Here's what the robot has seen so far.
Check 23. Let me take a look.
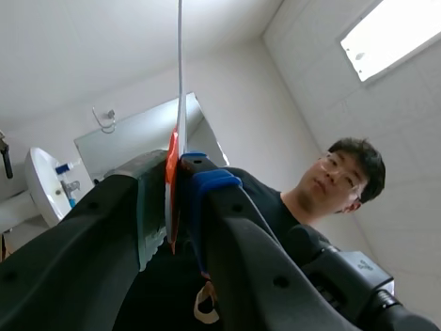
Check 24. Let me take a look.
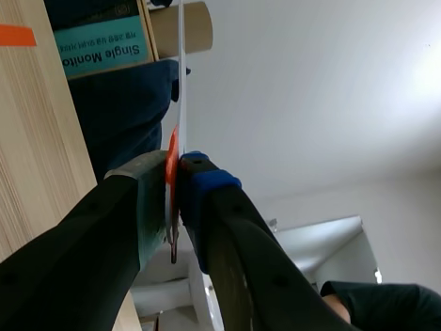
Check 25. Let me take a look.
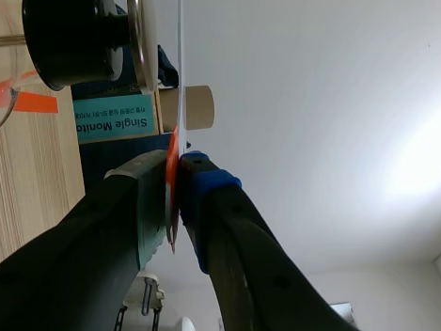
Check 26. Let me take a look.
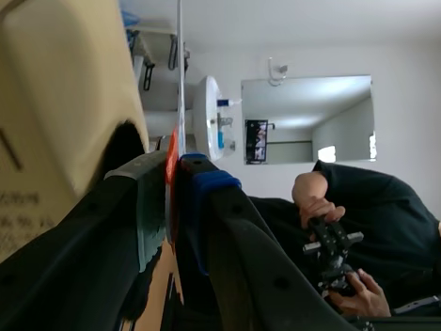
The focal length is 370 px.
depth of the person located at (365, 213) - 102 cm
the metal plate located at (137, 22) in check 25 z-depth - 12 cm
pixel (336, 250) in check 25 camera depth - 211 cm
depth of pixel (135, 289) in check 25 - 206 cm
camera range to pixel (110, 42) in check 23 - 176 cm
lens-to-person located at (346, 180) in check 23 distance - 97 cm
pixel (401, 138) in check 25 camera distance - 140 cm
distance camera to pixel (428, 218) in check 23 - 185 cm
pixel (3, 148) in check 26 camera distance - 13 cm
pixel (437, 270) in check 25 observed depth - 233 cm
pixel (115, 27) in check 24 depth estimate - 52 cm
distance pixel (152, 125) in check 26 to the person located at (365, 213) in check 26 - 158 cm
